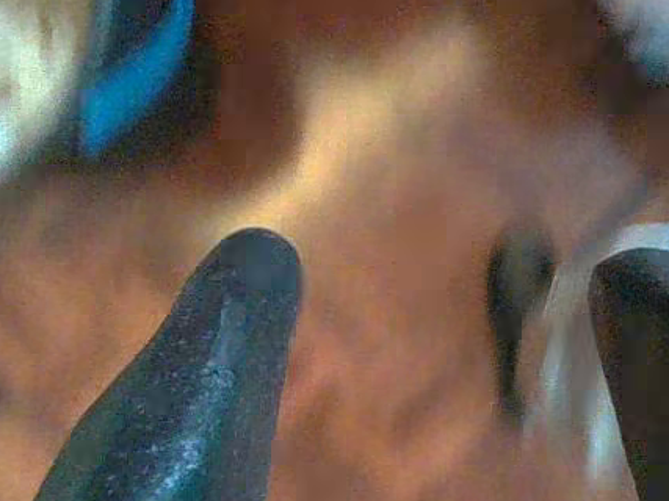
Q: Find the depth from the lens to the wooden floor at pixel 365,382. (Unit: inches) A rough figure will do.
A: ~25 in
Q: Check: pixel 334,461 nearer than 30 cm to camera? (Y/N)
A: N
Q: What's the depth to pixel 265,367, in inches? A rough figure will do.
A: ~3 in
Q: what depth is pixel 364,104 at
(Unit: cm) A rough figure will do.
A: ~64 cm
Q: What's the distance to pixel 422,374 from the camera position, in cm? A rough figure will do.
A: ~63 cm
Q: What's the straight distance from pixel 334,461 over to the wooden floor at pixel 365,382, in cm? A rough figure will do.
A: ~9 cm
